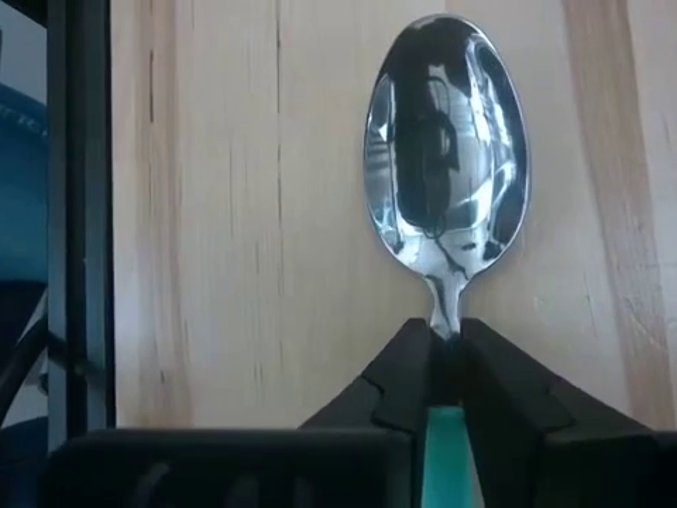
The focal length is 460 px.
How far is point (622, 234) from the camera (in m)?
0.095
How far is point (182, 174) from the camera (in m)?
0.112
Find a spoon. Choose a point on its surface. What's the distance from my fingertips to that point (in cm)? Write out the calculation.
Where the fingertips would meet: at (443, 335), depth ≈ 10.9 cm
Spoon: at (443, 148), depth ≈ 8.9 cm
Ahead = object depth - fingertip depth = 8.9 - 10.9 = -2.0 cm
Right of the fingertips ≈ -0.2 cm
Down from the fingertips ≈ -3.9 cm
Straight-line distance = sqrt(ahead^2 + right^2 + down^2) = sqrt((-2.0)^2 + (-0.2)^2 + (-3.9)^2) = 4.4 cm
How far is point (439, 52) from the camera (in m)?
0.090
